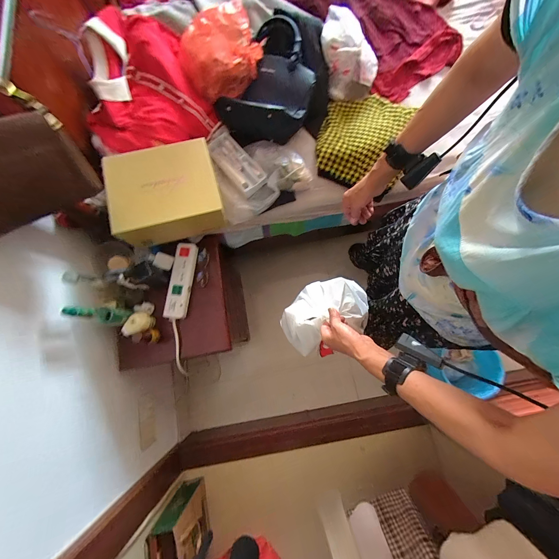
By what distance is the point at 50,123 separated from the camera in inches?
18.01

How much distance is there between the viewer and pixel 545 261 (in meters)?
0.17

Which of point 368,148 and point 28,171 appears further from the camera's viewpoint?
point 368,148

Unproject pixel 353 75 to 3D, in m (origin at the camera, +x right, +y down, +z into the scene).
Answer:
(0.250, -0.693, 0.818)

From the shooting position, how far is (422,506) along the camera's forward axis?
25.19 inches

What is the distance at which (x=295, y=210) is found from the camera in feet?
2.76

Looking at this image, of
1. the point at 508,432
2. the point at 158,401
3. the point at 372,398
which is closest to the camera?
the point at 508,432

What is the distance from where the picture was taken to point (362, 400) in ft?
3.75

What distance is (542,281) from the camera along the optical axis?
186 mm

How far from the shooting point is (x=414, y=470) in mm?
1127

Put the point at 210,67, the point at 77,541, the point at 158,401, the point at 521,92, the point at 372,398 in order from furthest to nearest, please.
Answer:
the point at 372,398, the point at 158,401, the point at 210,67, the point at 77,541, the point at 521,92

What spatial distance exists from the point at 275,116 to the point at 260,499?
150.2 centimetres

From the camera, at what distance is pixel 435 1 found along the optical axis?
37.03 inches

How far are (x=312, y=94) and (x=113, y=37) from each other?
61.6 cm

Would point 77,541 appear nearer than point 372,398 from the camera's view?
Yes

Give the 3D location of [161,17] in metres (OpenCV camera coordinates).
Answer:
(-0.401, -0.889, 0.821)

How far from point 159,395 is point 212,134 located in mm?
1002

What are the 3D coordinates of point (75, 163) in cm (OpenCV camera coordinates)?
(-43.5, -24.9, 51.6)

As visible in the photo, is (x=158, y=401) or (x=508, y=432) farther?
(x=158, y=401)

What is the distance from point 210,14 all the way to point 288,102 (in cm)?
33.7

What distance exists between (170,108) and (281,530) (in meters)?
1.60

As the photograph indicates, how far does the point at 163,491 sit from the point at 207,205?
0.96 meters

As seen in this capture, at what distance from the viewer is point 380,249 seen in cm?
72.2
